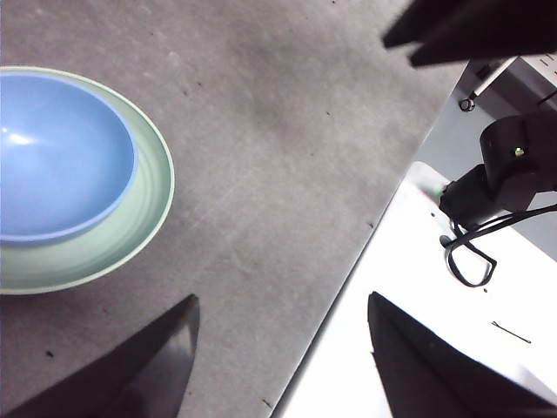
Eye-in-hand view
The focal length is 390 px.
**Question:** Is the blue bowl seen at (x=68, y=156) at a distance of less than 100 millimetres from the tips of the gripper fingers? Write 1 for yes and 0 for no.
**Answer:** 0

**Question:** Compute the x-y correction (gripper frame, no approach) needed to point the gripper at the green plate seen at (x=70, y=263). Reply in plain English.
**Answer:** The alignment correction needed for the green plate seen at (x=70, y=263) in the tool frame is 148 millimetres to the left and 59 millimetres down.

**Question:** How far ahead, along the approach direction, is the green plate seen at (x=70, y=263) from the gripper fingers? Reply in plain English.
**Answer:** Counting only the direction the gripper points, the green plate seen at (x=70, y=263) is ahead of the jaw tips by 137 millimetres.

